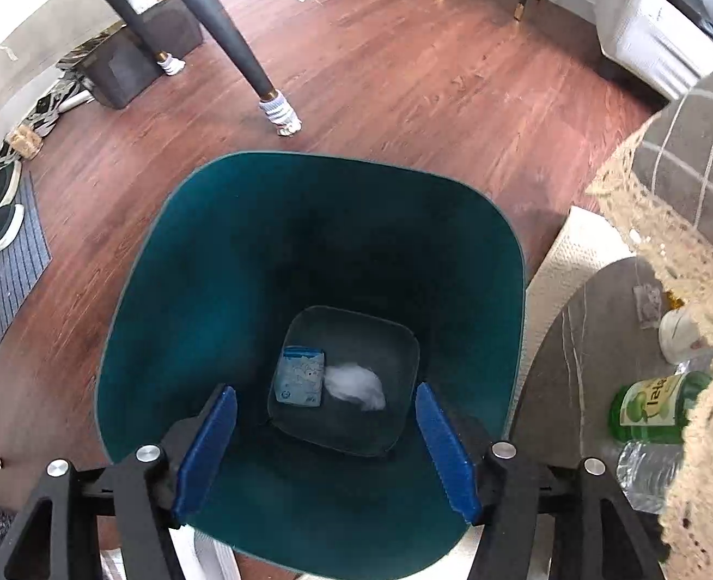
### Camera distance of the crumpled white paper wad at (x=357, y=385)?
39.8 centimeters, roughly.

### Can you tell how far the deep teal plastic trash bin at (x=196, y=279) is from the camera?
It's 24.1 centimeters away.

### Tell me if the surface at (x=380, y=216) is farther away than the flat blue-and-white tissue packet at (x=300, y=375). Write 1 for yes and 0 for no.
0

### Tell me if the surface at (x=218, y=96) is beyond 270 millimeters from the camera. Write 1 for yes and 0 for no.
1

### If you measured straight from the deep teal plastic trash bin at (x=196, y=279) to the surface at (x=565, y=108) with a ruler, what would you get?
Just about 81.2 centimeters.

